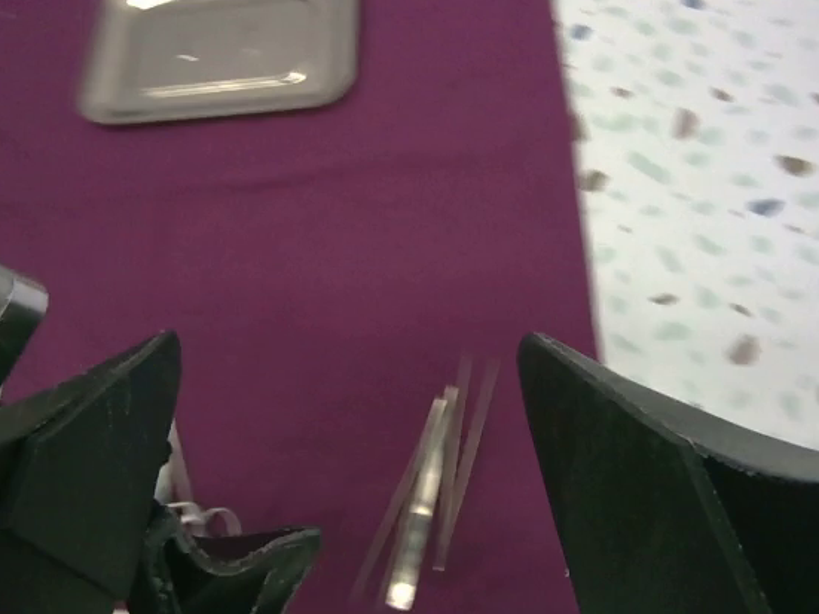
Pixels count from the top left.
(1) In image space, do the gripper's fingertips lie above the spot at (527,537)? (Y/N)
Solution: Y
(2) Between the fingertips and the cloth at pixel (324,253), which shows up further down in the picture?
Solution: the fingertips
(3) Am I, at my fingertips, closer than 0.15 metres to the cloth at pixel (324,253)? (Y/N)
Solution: N
